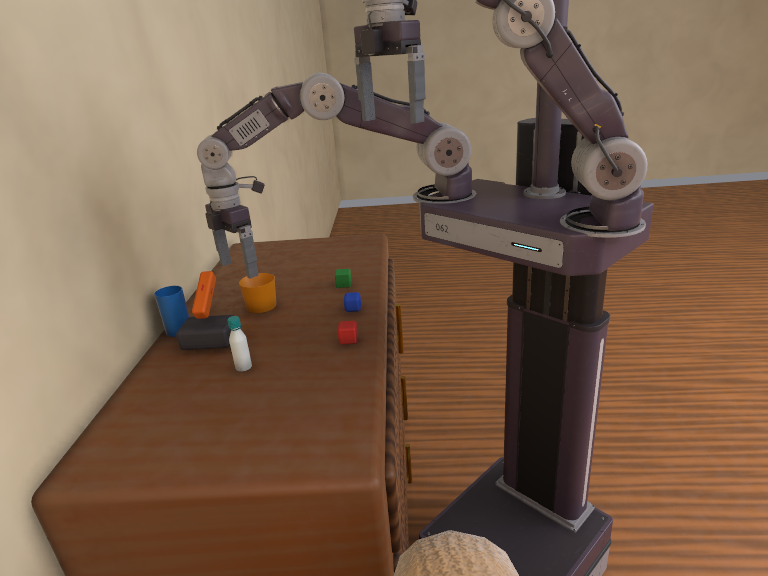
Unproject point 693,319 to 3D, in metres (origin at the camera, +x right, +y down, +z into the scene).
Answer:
(1.763, 0.179, 2.998)

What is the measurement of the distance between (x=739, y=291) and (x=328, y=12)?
4272mm

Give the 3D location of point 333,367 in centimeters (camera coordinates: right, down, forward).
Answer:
(-11.6, 18.3, 121.0)

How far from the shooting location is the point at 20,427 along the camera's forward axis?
89.9 centimetres

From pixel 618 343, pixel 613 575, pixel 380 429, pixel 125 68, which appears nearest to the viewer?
pixel 380 429

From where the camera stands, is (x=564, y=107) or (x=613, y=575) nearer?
(x=564, y=107)

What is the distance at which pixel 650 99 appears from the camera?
5.410 m

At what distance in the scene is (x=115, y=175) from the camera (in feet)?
4.094

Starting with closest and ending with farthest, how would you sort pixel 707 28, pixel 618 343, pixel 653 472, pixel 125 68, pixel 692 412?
pixel 125 68
pixel 653 472
pixel 692 412
pixel 618 343
pixel 707 28

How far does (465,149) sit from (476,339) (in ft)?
6.434

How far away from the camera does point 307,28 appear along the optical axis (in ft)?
13.977

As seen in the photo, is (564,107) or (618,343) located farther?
(618,343)

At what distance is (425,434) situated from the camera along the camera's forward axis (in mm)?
2283

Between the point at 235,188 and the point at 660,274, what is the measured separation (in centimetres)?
328.0

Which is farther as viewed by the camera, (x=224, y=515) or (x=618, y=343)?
(x=618, y=343)

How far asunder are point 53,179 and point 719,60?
6.164 meters

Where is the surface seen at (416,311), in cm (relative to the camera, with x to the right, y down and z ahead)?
(20.6, 14.9, 333.3)

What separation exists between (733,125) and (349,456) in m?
6.218

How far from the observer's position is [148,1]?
1473 millimetres

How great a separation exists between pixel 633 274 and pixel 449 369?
5.586 feet

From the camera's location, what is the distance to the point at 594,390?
134.5cm

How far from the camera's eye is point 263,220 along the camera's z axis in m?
2.555

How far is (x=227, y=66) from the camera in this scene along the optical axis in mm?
2142
